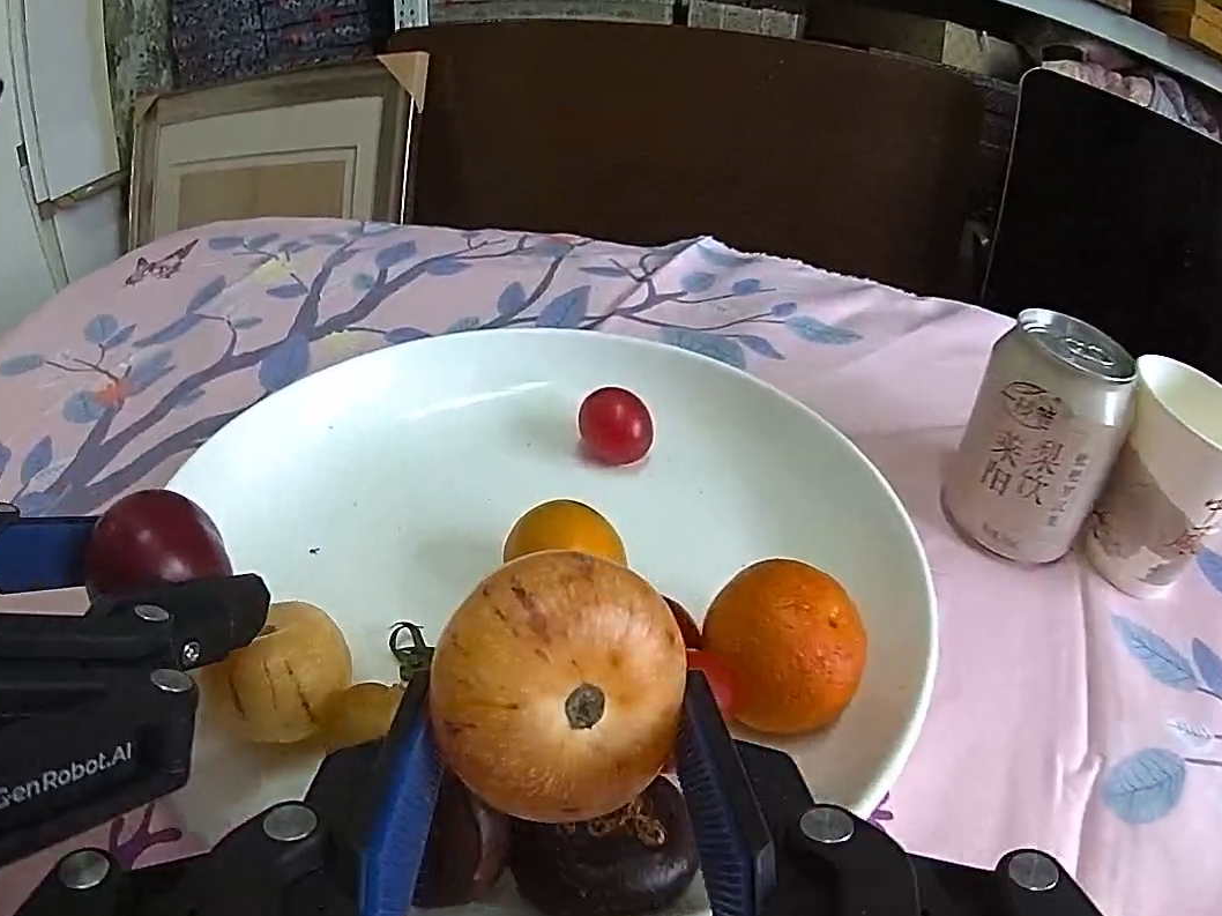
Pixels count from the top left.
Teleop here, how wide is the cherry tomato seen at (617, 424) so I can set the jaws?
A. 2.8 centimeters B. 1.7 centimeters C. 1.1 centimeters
A.
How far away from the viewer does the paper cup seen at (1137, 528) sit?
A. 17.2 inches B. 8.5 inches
B.
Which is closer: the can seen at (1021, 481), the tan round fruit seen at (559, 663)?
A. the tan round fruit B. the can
A.
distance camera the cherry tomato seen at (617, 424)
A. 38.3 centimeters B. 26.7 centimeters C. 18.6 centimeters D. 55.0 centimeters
B.
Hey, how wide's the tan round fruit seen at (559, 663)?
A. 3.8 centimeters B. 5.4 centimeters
A.
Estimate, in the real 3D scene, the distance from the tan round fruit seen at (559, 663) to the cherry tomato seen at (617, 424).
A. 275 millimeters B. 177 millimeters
B.
